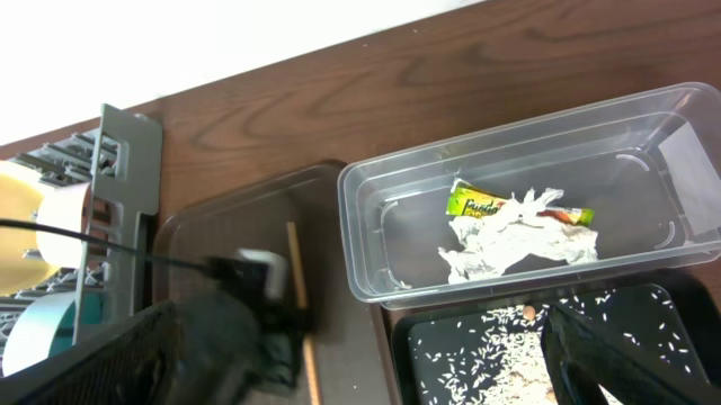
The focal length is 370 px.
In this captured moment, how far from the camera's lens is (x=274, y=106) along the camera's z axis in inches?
21.29

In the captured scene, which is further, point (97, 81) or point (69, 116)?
point (69, 116)

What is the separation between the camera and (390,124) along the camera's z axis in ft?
1.555

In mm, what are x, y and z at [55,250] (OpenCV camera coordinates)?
(-365, 60, 438)

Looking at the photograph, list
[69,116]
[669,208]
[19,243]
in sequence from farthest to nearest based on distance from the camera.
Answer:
1. [69,116]
2. [19,243]
3. [669,208]

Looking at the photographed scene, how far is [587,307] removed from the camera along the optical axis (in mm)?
347

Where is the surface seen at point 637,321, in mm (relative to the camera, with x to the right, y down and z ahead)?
(257, 111, 332)

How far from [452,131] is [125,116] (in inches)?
18.28

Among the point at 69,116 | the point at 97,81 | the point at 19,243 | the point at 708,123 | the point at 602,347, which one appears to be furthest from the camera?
the point at 69,116

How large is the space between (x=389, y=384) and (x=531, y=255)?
0.194 metres

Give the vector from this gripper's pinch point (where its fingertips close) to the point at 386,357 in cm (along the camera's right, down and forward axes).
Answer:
(3.1, 12.8, 28.4)

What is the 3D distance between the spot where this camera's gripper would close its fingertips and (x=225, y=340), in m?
0.174

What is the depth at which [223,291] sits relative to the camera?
32.9 cm

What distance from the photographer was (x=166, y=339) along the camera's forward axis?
0.092m

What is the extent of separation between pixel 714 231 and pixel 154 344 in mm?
416

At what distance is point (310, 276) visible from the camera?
438 millimetres

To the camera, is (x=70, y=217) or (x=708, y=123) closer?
(x=708, y=123)

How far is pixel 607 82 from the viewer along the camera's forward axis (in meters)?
0.408

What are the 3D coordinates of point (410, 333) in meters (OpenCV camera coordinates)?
(0.057, 0.141, 0.388)

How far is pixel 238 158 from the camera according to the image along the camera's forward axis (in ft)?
1.742

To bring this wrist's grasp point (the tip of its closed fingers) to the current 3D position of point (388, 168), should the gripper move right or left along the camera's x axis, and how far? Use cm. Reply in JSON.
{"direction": "right", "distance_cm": 3.2}

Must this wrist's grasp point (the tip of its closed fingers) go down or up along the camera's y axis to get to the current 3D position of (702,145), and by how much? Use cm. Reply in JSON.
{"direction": "up", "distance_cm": 8.1}

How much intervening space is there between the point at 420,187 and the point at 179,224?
345 mm

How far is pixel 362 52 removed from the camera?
1.720 ft

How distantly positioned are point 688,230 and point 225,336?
0.412 meters

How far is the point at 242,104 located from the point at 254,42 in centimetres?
9.2
